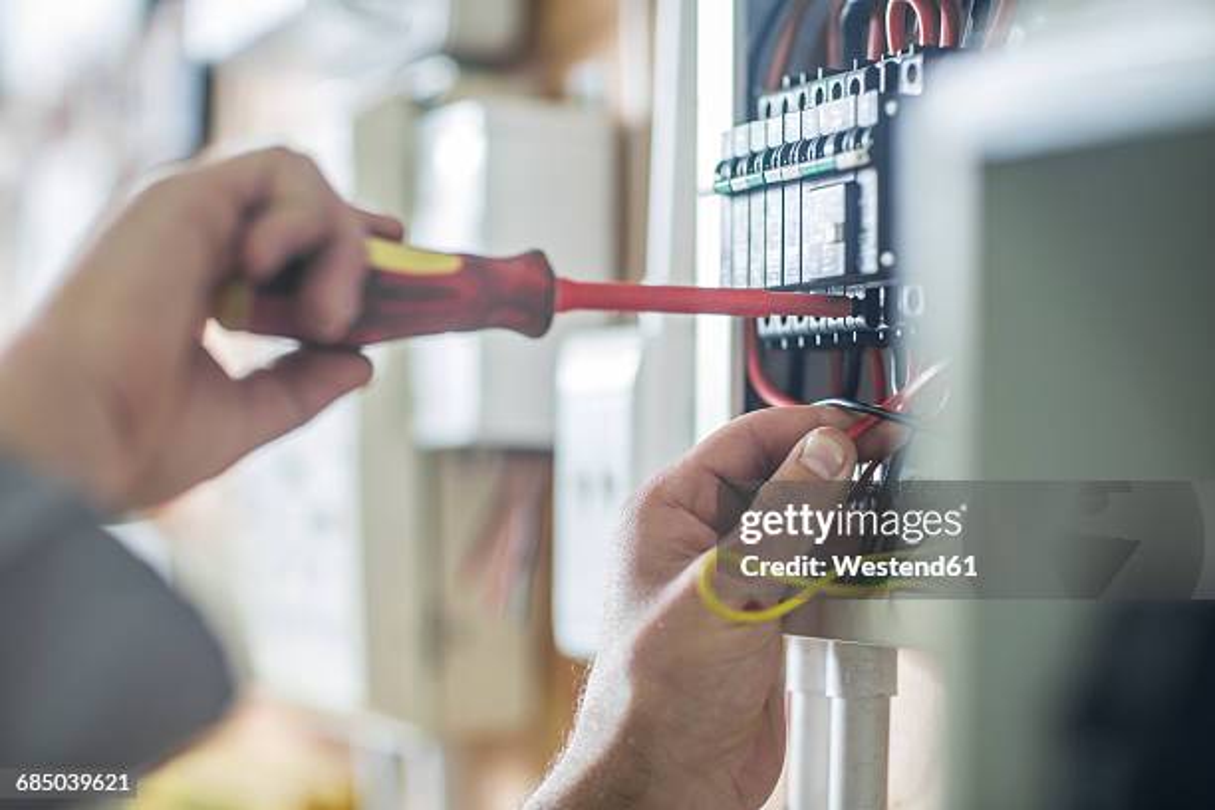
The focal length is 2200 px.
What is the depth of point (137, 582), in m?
0.648
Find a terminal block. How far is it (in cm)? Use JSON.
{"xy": [820, 201], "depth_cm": 68.3}
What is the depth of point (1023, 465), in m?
0.622
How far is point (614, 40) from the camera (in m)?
0.968
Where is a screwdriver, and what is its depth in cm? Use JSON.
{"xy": [489, 298], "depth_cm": 74.1}
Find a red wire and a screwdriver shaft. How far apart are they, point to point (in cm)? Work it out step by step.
Red wire: pixel (761, 374), depth ≈ 72.5 cm
Screwdriver shaft: pixel (693, 298), depth ≈ 75.2 cm
Difference in the image plane ≈ 3.4 cm
Depth difference = 75.2 − 72.5 = 2.7 cm
Straight-line distance = √(difference in the image plane² + depth difference²) = √(3.4² + 2.7²) = 4.3 cm
